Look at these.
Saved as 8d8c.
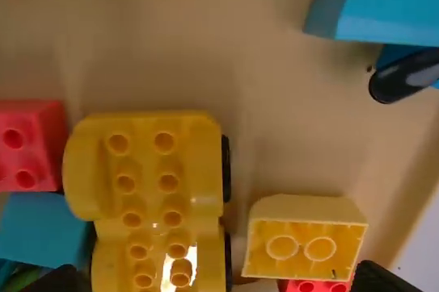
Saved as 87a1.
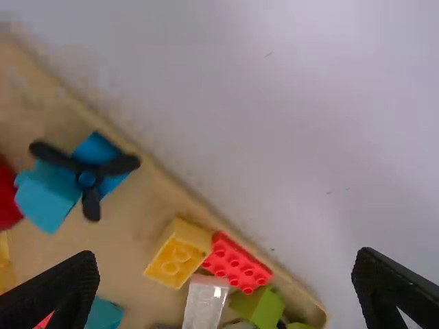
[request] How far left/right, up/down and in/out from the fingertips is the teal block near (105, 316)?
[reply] Left: 10.8 cm; down: 15.3 cm; forward: 8.5 cm
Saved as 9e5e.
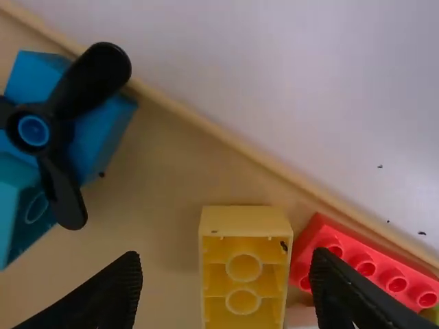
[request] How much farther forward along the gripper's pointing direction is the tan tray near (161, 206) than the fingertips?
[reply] 2.6 cm
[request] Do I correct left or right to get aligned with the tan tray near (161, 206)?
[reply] Left
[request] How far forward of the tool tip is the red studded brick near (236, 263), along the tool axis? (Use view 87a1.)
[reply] 8.8 cm
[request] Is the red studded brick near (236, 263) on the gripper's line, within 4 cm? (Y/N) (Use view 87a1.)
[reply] N
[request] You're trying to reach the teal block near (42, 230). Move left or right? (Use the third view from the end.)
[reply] Left
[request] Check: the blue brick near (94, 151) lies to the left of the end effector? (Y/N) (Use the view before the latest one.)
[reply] Y
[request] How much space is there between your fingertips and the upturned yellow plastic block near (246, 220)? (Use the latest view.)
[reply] 1.7 cm
